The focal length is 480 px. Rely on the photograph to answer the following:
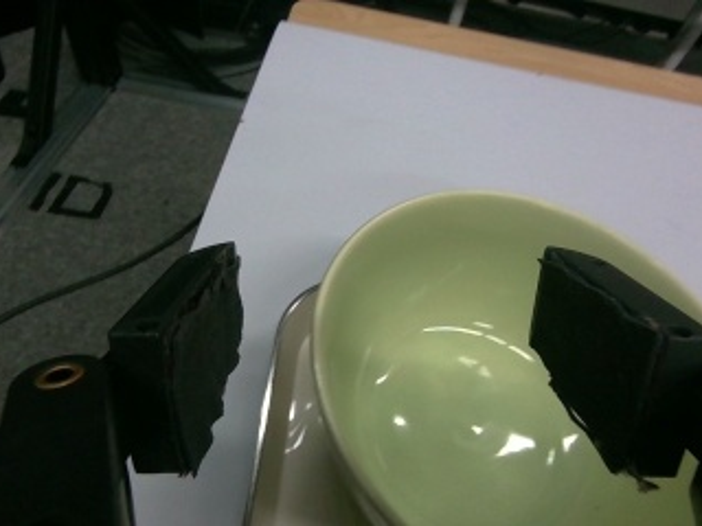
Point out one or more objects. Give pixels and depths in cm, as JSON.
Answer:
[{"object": "bowl", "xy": [448, 362], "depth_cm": 18.0}]

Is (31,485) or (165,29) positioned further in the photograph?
(165,29)

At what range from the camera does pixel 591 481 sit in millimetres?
156

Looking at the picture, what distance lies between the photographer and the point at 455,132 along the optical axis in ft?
0.97

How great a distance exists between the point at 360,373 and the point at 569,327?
3.45 inches

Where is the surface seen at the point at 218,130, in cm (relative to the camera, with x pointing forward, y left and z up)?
(119.9, 33.6, 33.6)

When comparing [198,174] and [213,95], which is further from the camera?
[213,95]

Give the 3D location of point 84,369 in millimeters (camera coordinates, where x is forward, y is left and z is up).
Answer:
(67, 38, -15)

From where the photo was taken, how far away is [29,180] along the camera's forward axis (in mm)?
1003

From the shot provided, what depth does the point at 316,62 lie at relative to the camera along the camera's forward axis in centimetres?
32.0

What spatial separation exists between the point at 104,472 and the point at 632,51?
230.0 cm

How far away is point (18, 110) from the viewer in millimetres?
1126

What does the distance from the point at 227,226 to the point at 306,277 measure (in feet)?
0.15

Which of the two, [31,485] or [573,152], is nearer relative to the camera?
[31,485]

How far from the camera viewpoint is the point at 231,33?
139.1 cm

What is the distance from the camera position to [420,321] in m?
0.18

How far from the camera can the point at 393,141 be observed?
0.28 meters

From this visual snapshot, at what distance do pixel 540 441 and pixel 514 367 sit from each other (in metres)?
0.03
